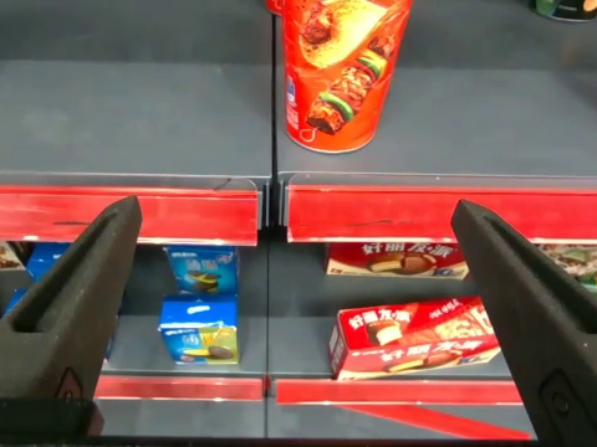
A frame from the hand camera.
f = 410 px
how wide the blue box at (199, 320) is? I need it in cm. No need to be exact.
About 9 cm.
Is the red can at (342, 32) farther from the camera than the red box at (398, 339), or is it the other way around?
The more distant is the red box.
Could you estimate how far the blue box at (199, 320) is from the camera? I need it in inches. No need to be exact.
About 19 in.
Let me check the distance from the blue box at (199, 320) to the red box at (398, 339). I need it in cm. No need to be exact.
Roughly 25 cm.
